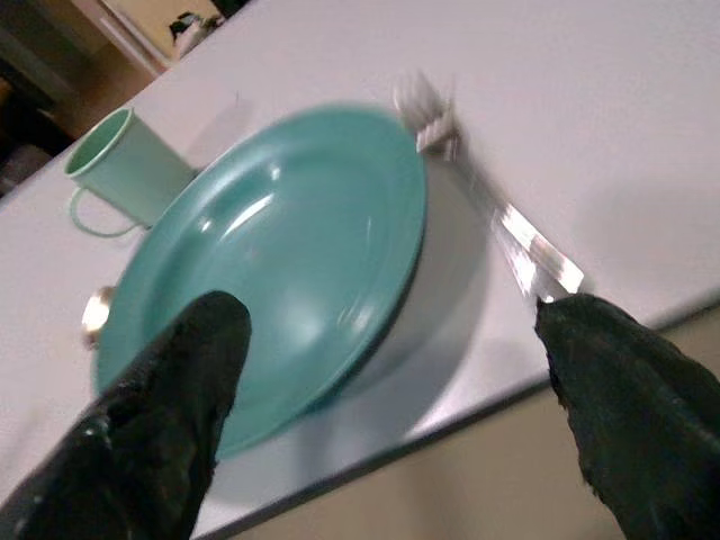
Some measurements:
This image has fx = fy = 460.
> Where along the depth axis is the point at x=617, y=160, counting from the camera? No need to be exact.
About 21 cm from the camera.
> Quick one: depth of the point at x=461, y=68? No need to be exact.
Estimated at 32 cm.
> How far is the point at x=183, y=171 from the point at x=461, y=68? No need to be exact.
~25 cm
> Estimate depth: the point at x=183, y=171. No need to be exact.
The depth is 41 cm.
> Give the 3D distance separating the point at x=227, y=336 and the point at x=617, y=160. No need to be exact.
Around 20 cm, point to point.
